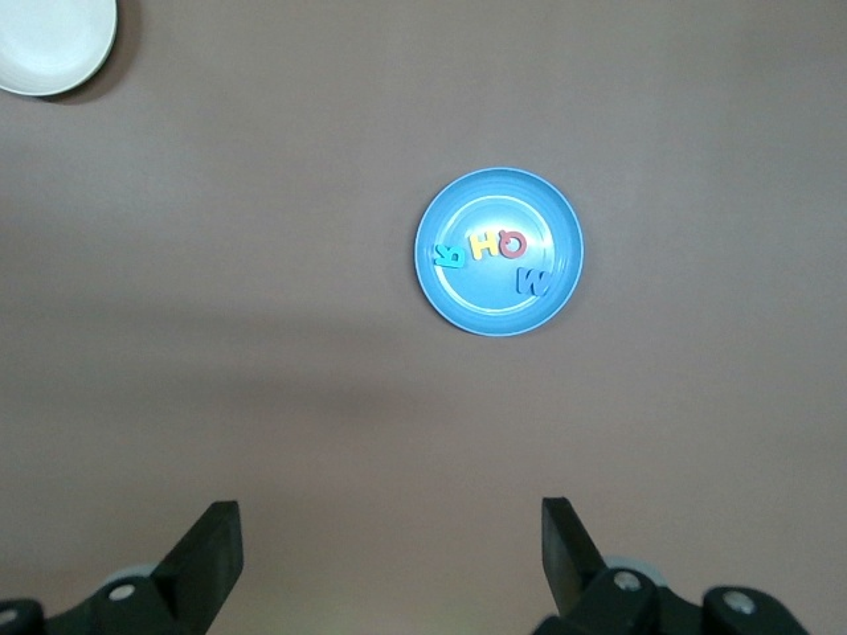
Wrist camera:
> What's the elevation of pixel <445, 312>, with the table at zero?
It's 20 mm up.
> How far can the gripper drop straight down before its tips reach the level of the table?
I'd estimate 475 mm.
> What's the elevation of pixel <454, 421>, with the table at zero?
It's 0 mm up.
